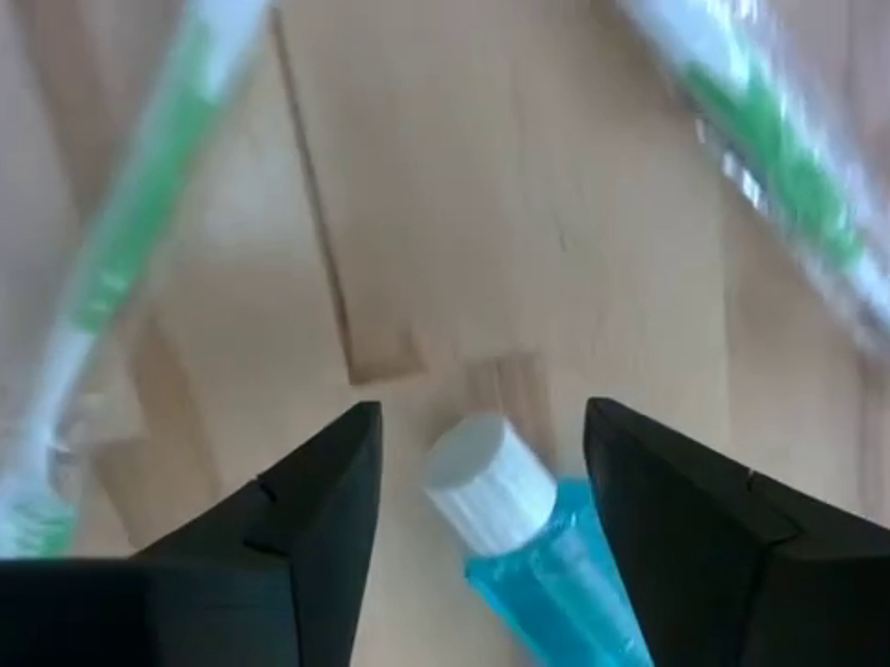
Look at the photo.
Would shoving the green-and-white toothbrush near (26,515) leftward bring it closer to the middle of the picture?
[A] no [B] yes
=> [A]
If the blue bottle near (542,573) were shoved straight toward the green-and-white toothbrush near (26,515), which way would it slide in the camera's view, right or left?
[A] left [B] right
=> [A]
